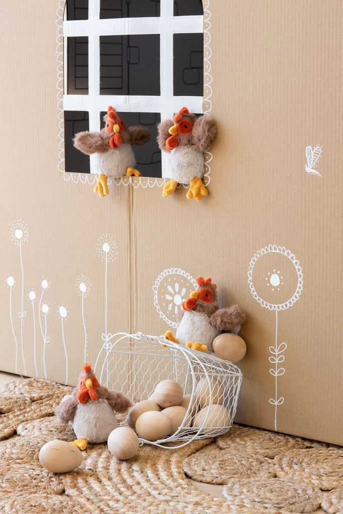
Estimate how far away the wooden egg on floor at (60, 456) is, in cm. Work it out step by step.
Endpoints: (38, 456), (82, 456)
True size ≈ 6.2 cm
Apparent size = 82 - 38 = 44 px
Focal length ≈ 1210 px
Depth = focal length * true size / apparent size = 1210 * 6.2 / 44 = 170.5 cm
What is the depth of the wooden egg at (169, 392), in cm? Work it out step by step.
Endpoints: (152, 394), (183, 394)
True size ≈ 4.7 cm
Apparent size = 183 - 152 = 31 px
Depth = focal length * true size / apparent size = 1210 * 4.7 / 31 = 183.5 cm
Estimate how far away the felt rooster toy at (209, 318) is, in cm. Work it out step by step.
Endpoints: (211, 279), (175, 342)
True size ≈ 11.3 cm
Apparent size = sqrt((211 - 175)^2 + (342 - 279)^2) = 73 px
Depth = focal length * true size / apparent size = 1210 * 11.3 / 73 = 187.3 cm
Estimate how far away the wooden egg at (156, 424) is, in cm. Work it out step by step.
Endpoints: (135, 426), (172, 426)
True size ≈ 5.5 cm
Apparent size = 172 - 135 = 37 px
Depth = focal length * true size / apparent size = 1210 * 5.5 / 37 = 179.9 cm
